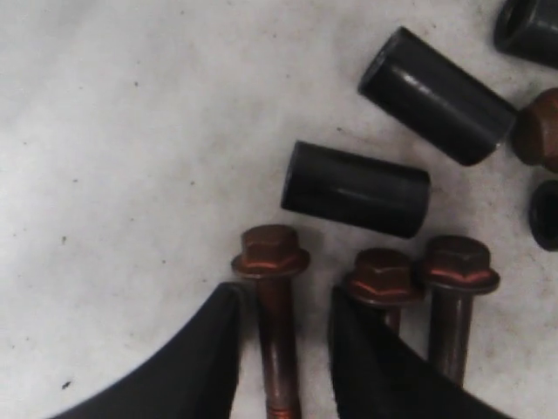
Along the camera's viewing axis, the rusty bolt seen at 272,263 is 0.098 meters out.
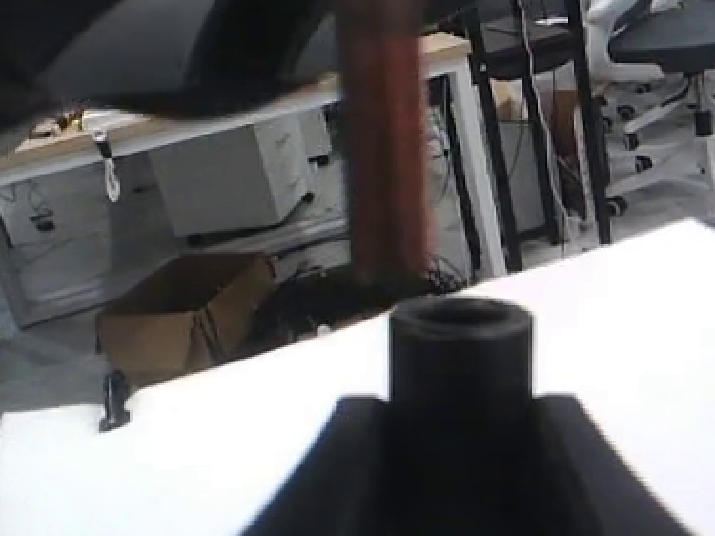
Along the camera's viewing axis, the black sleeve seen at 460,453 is 0.106 meters out.
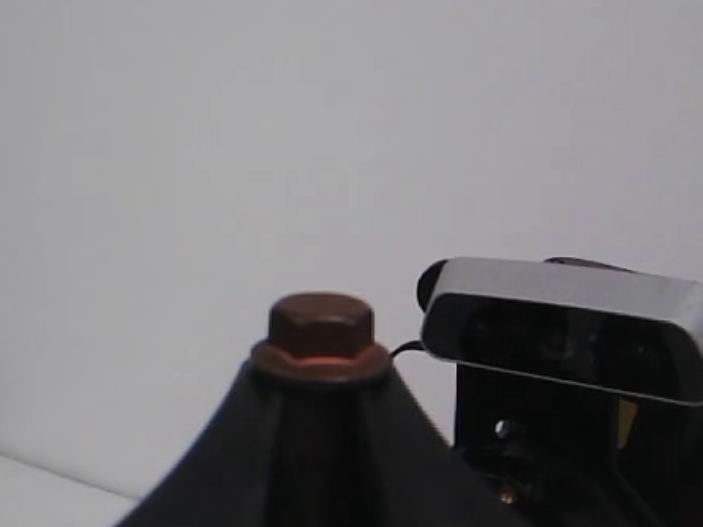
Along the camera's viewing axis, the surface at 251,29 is 0.551 meters out.
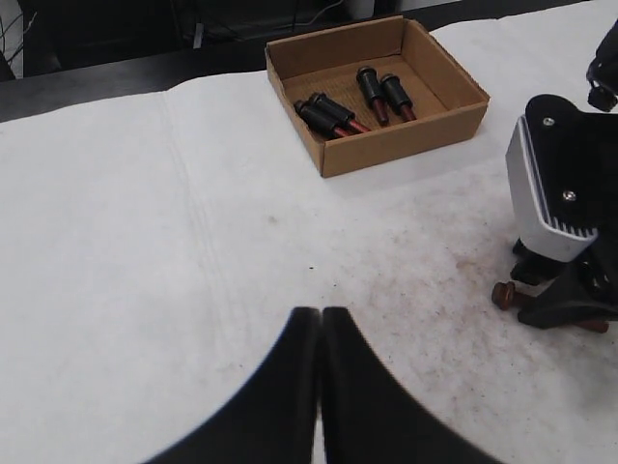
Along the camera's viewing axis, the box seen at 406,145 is 0.408 meters out.
